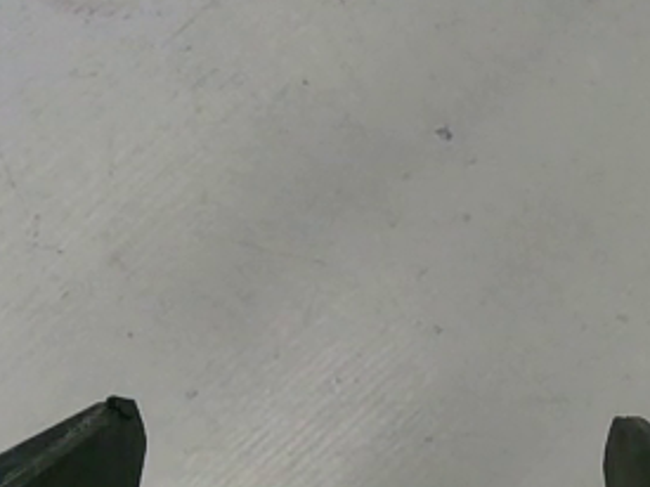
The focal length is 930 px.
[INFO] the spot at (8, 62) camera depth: 344 millimeters
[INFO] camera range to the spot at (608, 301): 302 millimeters
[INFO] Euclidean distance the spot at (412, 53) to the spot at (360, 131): 34 millimeters
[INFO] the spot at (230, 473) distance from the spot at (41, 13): 179 millimeters
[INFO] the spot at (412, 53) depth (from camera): 332 millimeters
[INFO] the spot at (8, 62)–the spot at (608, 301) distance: 225 millimeters
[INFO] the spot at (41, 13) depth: 349 millimeters
